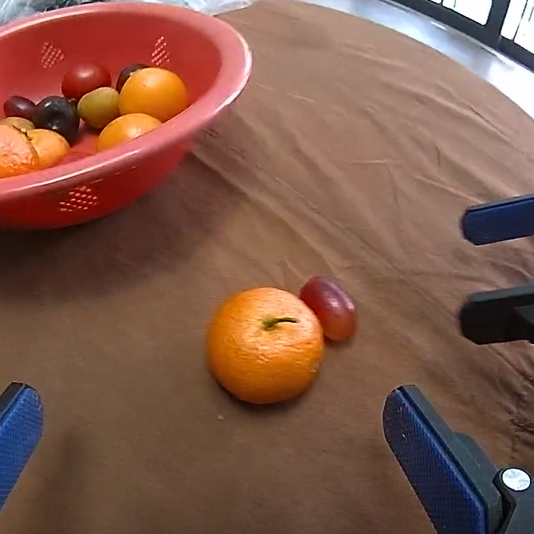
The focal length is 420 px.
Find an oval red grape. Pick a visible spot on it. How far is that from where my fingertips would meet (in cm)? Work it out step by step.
Where the fingertips would meet: at (211, 379), depth ≈ 13.1 cm
Oval red grape: at (336, 310), depth ≈ 14.7 cm
Forward = object depth − fingertip depth = 14.7 − 13.1 = 1.6 cm
Right of the fingertips ≈ 4.5 cm
Down from the fingertips ≈ -2.0 cm
Total distance = √(forward² + right² + down²) = √(1.6² + 4.5² + (-2.0)²) = 5.2 cm
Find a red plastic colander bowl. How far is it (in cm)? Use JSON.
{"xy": [26, 58], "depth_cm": 23.5}
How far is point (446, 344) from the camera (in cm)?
15.2
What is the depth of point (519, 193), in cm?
21.0
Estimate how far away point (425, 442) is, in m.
0.083
